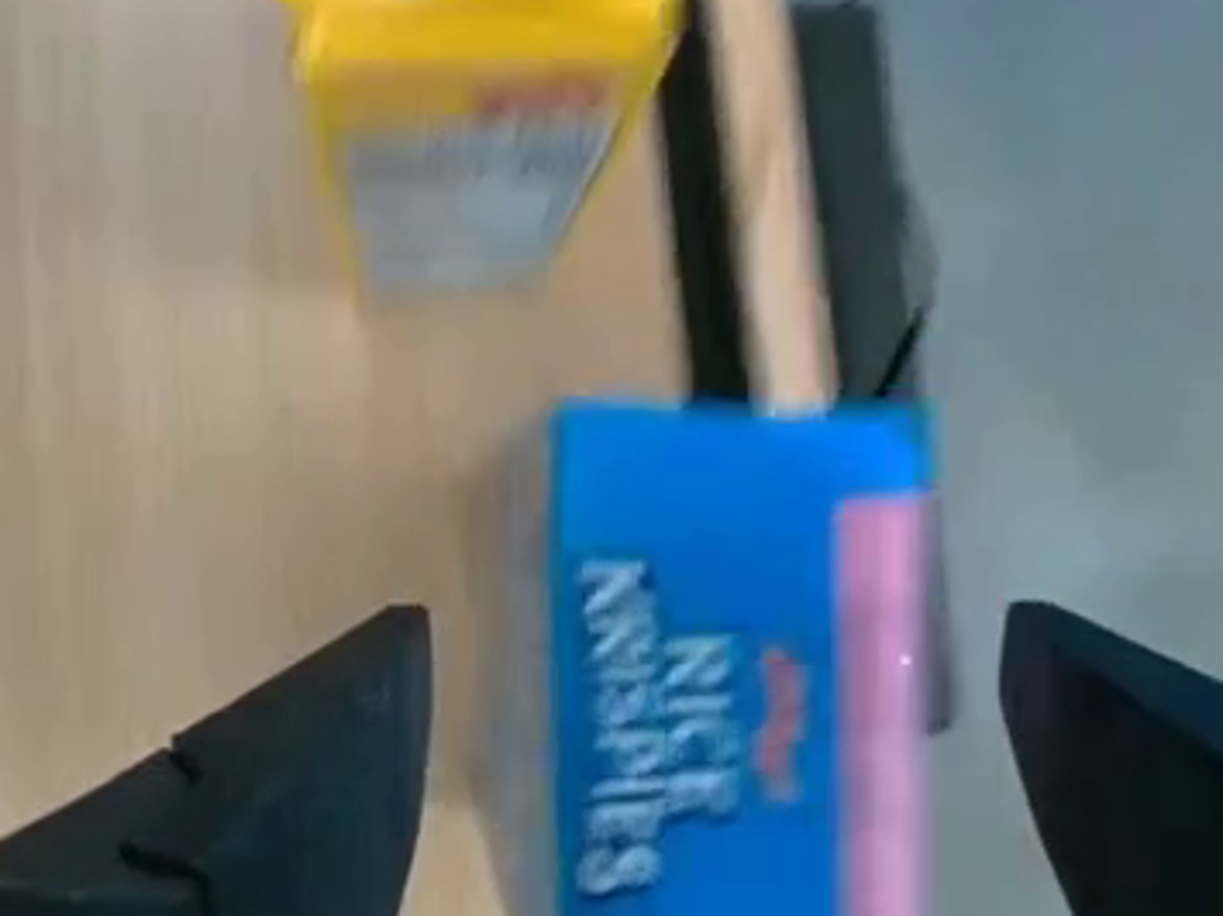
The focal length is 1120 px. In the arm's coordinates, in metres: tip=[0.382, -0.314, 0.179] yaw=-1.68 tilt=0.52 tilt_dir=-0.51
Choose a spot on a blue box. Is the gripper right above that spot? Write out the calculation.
Blue box: pixel (711, 752)
Spot straight below the gripper: (702, 645)
Gap right in the image ~ 0.000 m
Gap up in the image ~ -0.011 m
Image right, in the arm's axes = (cos(yaw), sin(yaw)) = (cos(-1.68), sin(-1.68)) = (-0.109, -0.994)
Image up, in the arm's axes = (-sin(yaw), cos(yaw)) = (0.994, -0.109)
Move = gap right * image right + gap up * image up = 0.000 * (-0.109, -0.994) + (-0.011) * (0.994, -0.109) = (-0.011, 0.001) m
Goal = tip + move = (0.382, -0.314) + (-0.011, 0.001) = (0.371, -0.313) m
Length of the move = sqrt((-0.011)**2 + 0.001**2) = 0.011 m
Lined up (within 0.02 m)? 0.011 < 0.02, so yes
